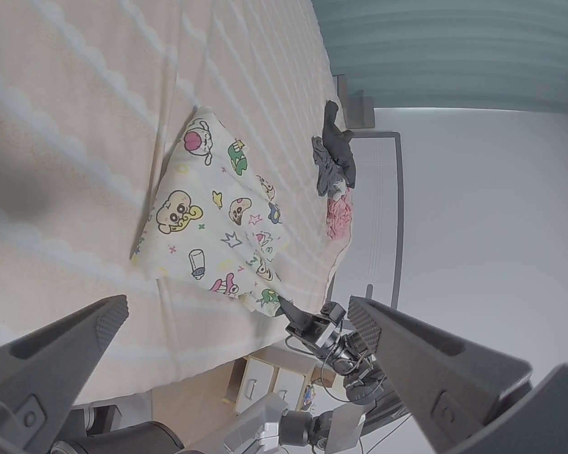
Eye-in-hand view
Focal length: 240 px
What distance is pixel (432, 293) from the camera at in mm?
1419
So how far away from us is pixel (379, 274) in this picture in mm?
1519
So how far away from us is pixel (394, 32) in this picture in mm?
1172
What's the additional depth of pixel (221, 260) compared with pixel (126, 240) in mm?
94
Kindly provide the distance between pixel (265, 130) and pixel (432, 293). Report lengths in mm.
1518
